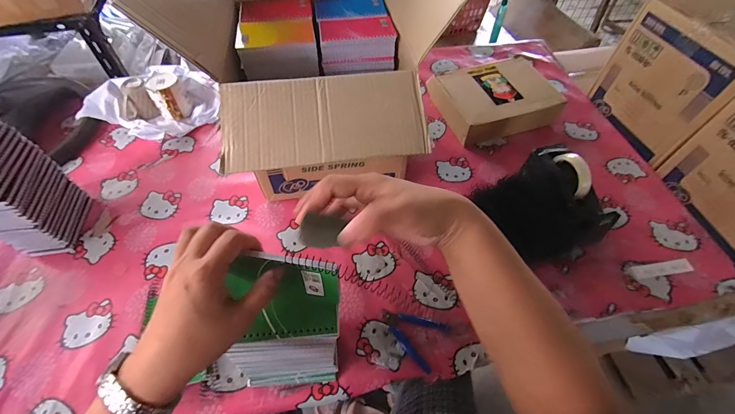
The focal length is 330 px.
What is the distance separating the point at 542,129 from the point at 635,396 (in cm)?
92.1

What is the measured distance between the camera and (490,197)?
0.756 metres

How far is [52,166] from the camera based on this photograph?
63.5 cm

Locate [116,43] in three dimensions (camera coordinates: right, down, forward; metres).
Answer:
(-0.845, -0.553, 1.109)

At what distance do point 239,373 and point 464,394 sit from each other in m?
0.383

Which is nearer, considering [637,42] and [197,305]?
[197,305]

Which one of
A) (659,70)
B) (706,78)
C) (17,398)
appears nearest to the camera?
(17,398)

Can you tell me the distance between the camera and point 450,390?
57.1cm

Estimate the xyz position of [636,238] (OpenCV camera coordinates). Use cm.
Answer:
(54.1, 6.4, 66.2)

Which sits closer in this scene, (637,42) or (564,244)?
(564,244)

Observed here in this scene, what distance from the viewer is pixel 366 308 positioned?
58.7 centimetres

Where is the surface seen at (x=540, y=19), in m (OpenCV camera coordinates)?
(0.855, -0.926, 1.626)

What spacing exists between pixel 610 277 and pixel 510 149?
1.112 feet

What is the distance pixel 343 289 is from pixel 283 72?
40.4 cm

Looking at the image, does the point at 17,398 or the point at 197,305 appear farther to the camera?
the point at 17,398

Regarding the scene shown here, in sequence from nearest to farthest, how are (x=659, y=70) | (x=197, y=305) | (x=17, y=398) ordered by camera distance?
1. (x=197, y=305)
2. (x=17, y=398)
3. (x=659, y=70)

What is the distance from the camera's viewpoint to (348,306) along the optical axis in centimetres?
58.6

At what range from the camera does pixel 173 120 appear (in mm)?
842

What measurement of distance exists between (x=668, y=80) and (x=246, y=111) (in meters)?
0.847

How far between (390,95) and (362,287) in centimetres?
34.0

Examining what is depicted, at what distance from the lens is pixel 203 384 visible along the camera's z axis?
512 millimetres

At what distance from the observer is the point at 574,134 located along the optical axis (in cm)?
83.0

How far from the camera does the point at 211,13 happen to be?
55.6 cm
